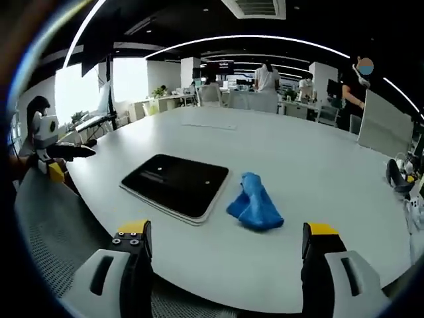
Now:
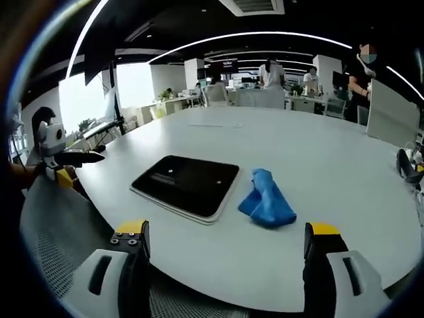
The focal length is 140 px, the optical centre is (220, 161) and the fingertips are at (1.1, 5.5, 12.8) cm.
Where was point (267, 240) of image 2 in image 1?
[256, 243]
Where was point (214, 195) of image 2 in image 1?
[203, 196]
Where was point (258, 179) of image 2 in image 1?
[247, 182]
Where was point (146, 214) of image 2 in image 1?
[136, 213]
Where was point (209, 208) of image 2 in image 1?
[197, 209]
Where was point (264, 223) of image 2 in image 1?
[253, 226]
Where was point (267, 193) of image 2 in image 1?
[255, 197]
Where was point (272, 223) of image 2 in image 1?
[260, 226]
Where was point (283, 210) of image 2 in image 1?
[270, 214]
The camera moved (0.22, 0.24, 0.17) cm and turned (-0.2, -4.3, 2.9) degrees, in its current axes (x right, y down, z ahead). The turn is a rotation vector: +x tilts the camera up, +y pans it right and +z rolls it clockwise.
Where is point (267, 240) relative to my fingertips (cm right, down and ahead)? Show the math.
Match in image 1: (256, 243)
Lens distortion: too large to triangulate
Depth by eye ≈ 16.3 cm
Right of the camera ≈ 6.6 cm
Down from the camera ≈ 10.9 cm
Offset = (right, down, depth) − fingertips = (6.6, 10.9, 16.3) − (1.1, 5.5, 12.8) = (5.5, 5.4, 3.5) cm
Between the fingers? no
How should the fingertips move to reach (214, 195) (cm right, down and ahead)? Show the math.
Match in image 1: (203, 196)
Lens distortion: small
With the camera's turn undone = (203, 196) rotated by (0.2, 4.3, -2.9) degrees = (215, 196)
Shift in x = 215 − 214 = 1 px, too small to triangulate
Depth by eye ≈ 24.5 cm
Right of the camera ≈ -1.1 cm
Down from the camera ≈ 6.2 cm
Offset = (right, down, depth) − fingertips = (-1.1, 6.2, 24.5) − (1.1, 5.5, 12.8) = (-2.2, 0.7, 11.7) cm
Between the fingers? no
